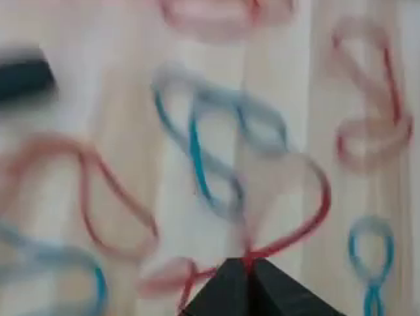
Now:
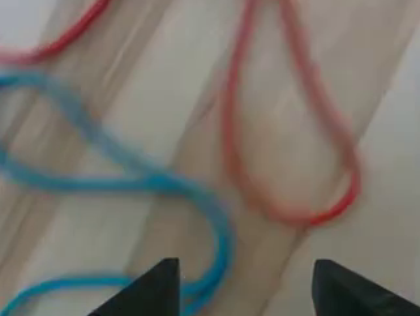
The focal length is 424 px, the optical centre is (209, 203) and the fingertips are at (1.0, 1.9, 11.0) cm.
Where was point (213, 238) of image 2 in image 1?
[94, 278]
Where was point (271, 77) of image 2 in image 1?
[103, 195]
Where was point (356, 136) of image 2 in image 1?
[150, 211]
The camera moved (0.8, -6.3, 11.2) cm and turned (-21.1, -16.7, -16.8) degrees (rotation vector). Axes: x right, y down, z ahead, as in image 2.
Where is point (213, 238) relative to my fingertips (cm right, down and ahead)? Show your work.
Match in image 1: (94, 278)
Lens distortion: small
With the camera's turn undone = (94, 278) rotated by (21.1, 16.7, 16.8) degrees = (226, 103)
Disparity in y = 103 - 238 = -135 px
Pixels from centre = 103 - 203 = -100 px
Depth = (focal length × move down - pixels from centre × move ahead) / disparity = (424 × (-6.3) - (-100) × 11.2) / (-135) = (-2671.2 - (-1120)) / (-135) = -1551.2 / (-135) = 11.5 cm
Right of the camera = (x - centre x) × depth / focal length = (213 - 209) × 11.5 / 424 = 0.1 cm
Down from the camera = (y - centre y) × depth / focal length = (238 - 203) × 11.5 / 424 = 0.9 cm
From the fingertips = (right, down, depth) - fingertips = (0.1, 0.9, 11.5) - (1.0, 1.9, 11.0) = (-0.9, -1.0, 0.5) cm
Between the fingers? maybe
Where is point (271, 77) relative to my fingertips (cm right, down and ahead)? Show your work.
Match in image 1: (103, 195)
Lens distortion: small
With the camera's turn undone = (103, 195) rotated by (21.1, 16.7, 16.8) degrees = (256, 19)
Disparity in y = 19 - 77 = -58 px
Pixels from centre = 19 - 203 = -184 px
Depth = (focal length × move down - pixels from centre × move ahead) / disparity = (424 × (-6.3) - (-184) × 11.2) / (-58) = (-2671.2 - (-2060.8)) / (-58) = -610.4 / (-58) = 10.5 cm
Right of the camera = (x - centre x) × depth / focal length = (271 - 209) × 10.5 / 424 = 1.5 cm
Down from the camera = (y - centre y) × depth / focal length = (77 - 203) × 10.5 / 424 = -3.1 cm
From the fingertips = (right, down, depth) - fingertips = (1.5, -3.1, 10.5) - (1.0, 1.9, 11.0) = (0.5, -5.0, -0.5) cm
Between the fingers? no
